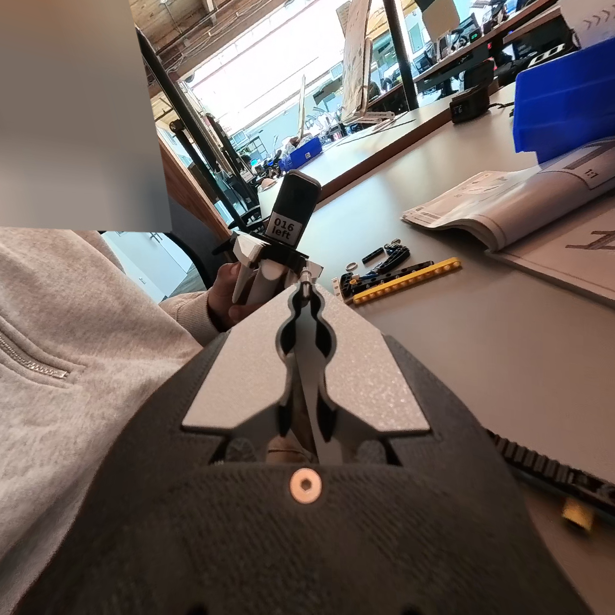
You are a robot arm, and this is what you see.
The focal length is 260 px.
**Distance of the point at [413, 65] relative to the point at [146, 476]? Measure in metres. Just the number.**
6.68

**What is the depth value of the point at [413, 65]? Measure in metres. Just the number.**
4.67

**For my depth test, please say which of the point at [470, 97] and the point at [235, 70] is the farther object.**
point at [235, 70]

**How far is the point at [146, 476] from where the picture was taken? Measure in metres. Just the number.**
0.05

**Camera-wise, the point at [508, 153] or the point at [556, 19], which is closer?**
point at [508, 153]

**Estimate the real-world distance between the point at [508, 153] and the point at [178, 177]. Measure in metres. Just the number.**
1.79

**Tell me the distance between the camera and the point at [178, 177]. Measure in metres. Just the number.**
1.64

